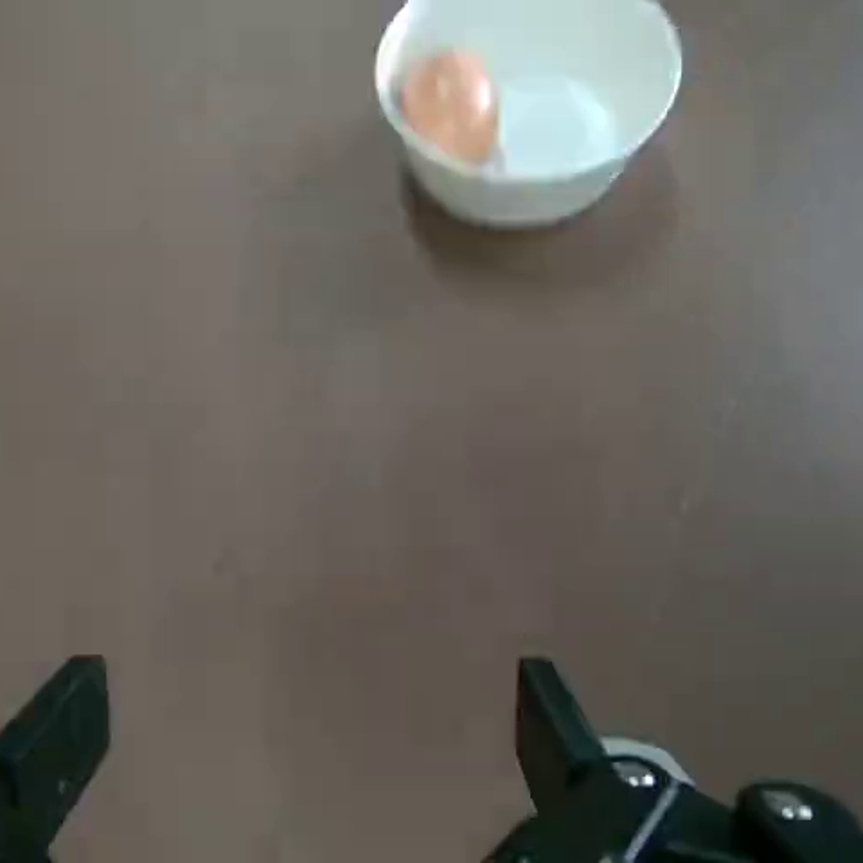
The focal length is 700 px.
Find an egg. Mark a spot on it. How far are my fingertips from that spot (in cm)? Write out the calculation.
Where the fingertips would meet: pixel (316, 667), depth ~ 15.6 cm
Egg: pixel (450, 105), depth ~ 29.9 cm
Forward = object depth - fingertip depth = 29.9 - 15.6 = 14.3 cm
Right of the fingertips ~ 5.0 cm
Down from the fingertips ~ -19.6 cm
Straight-line distance = sqrt(forward**2 + right**2 + down**2) = sqrt(14.3**2 + 5.0**2 + (-19.6)**2) = 24.8 cm
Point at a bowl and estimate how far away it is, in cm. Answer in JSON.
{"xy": [551, 128], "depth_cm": 32.5}
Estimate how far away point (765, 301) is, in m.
0.288
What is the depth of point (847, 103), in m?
0.316
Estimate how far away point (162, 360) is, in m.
0.306
